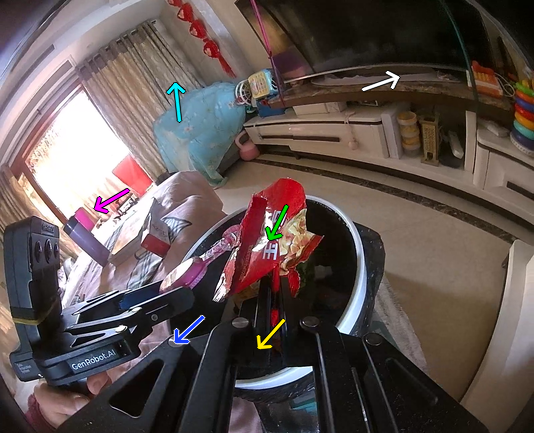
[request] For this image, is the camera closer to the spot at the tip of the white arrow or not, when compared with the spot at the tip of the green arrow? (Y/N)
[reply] N
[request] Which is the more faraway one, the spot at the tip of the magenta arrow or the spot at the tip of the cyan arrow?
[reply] the spot at the tip of the magenta arrow
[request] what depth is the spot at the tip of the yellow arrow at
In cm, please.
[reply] about 6.9 centimeters
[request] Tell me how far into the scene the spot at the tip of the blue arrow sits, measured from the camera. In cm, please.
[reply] about 6.3 centimeters
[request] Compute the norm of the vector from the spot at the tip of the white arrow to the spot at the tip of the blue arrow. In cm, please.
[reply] about 97.7 centimeters
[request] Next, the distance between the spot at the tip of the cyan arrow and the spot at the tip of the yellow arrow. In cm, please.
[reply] about 271.9 centimeters
